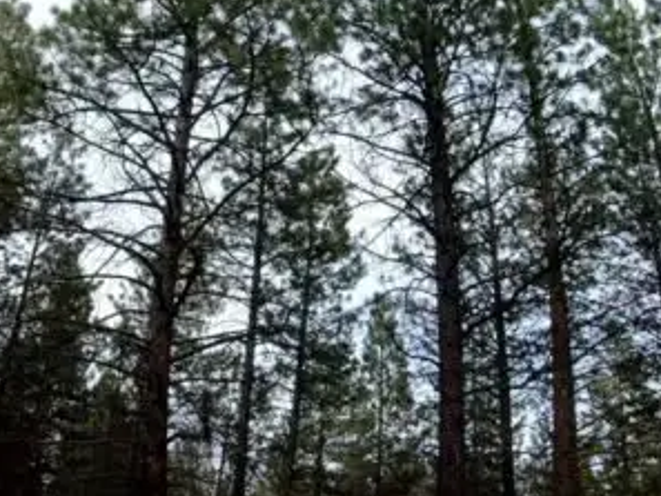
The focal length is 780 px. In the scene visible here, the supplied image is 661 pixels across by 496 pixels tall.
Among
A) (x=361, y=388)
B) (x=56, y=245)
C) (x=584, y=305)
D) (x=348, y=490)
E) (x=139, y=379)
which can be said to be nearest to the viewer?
(x=139, y=379)

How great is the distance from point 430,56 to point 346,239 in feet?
10.2

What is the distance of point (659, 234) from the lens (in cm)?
1776

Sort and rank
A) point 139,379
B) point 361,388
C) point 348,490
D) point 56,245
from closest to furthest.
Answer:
point 139,379 → point 56,245 → point 361,388 → point 348,490

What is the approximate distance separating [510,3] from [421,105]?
1462 mm

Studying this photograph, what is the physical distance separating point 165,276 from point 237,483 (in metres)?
9.75

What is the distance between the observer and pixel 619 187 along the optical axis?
508 inches

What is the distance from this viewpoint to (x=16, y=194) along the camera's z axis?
335 inches

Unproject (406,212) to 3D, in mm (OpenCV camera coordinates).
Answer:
(864, -432, 9680)

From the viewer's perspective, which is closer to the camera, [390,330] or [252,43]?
[252,43]

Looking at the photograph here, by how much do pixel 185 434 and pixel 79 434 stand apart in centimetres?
547

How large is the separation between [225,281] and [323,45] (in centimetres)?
419

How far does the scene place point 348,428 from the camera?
29.2 m

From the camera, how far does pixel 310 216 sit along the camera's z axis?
9671mm

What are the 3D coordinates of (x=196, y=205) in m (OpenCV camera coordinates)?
(-1.70, -0.54, 9.74)

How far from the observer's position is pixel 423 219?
9.62 m

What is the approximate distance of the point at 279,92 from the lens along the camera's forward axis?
29.9 ft

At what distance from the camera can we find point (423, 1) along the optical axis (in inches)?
379

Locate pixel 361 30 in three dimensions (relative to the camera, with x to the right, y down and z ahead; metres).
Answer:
(0.35, -2.70, 9.83)

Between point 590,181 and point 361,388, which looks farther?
point 361,388

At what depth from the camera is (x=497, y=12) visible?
9300 millimetres

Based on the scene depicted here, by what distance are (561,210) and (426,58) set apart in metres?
2.70

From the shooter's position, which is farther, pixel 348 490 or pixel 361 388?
pixel 348 490
